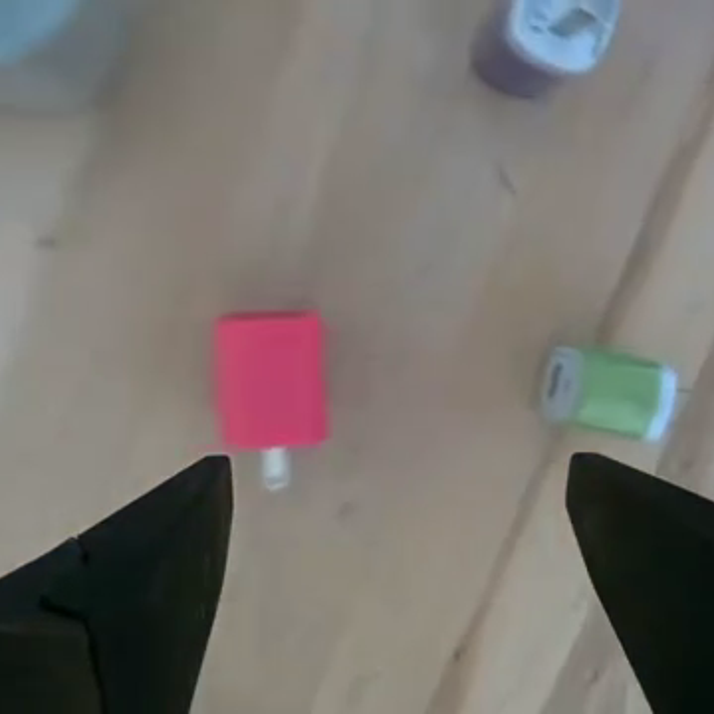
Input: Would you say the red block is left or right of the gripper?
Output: left
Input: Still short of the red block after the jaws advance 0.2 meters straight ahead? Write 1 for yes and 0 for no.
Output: 0
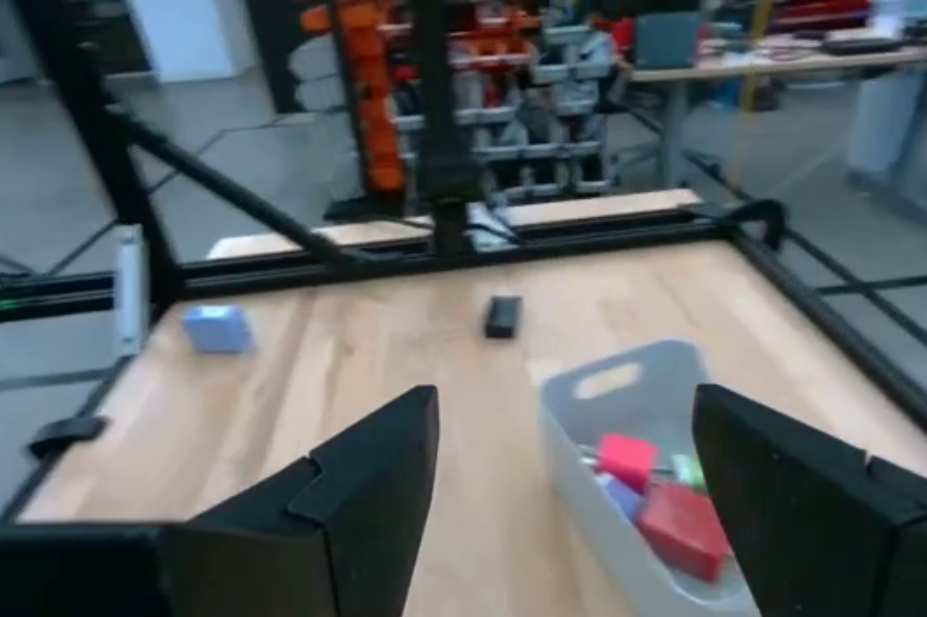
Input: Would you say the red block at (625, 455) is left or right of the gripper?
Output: right
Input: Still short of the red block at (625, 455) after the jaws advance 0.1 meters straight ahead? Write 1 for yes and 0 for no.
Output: 1
